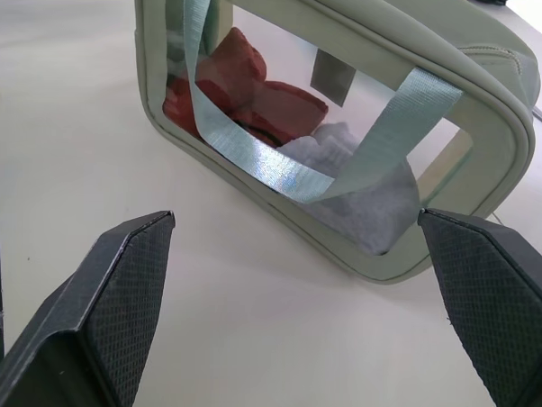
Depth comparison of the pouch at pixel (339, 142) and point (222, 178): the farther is point (222, 178).
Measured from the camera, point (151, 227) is 0.08 m away.
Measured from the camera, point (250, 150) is 0.23 m away.
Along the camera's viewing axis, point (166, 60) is 0.25 m out.
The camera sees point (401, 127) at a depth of 0.17 m.
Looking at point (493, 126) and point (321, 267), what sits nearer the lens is point (493, 126).
